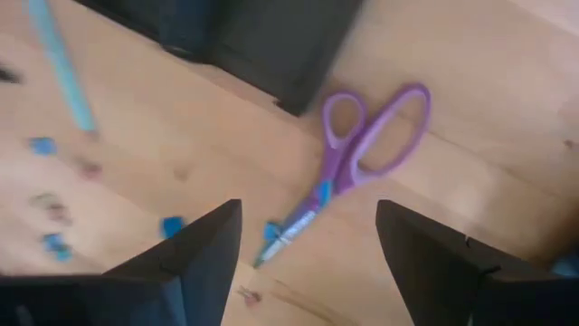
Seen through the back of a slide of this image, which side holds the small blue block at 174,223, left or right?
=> right
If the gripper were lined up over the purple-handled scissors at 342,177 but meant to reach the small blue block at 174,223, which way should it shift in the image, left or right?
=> left
